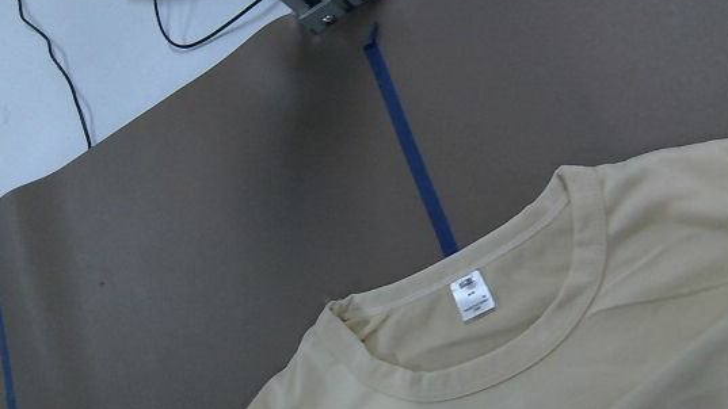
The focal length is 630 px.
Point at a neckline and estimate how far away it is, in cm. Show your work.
Location: (574, 186)
Endpoints: (356, 378), (605, 231)
Apparent size = √((605 − 356)² + (378 − 231)²) = 289 px
Physical size ≈ 17.5 cm
Depth = focal length × physical size ÷ apparent size = 630 × 17.5 ÷ 289 = 38.1 cm
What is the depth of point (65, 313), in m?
0.506
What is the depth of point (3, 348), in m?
0.527
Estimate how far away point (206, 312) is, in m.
0.451
